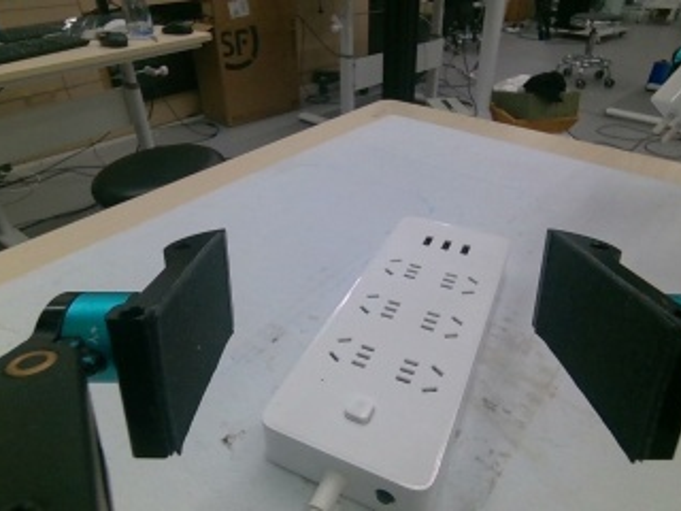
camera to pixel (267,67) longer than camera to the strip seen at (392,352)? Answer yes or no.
yes
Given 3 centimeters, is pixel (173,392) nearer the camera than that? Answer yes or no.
no
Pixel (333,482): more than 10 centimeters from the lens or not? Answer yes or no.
yes
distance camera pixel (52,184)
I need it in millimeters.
I'd say 2069 millimeters.
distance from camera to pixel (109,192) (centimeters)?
101.7 centimeters.
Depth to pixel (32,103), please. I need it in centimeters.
I'd say 191.5 centimeters.
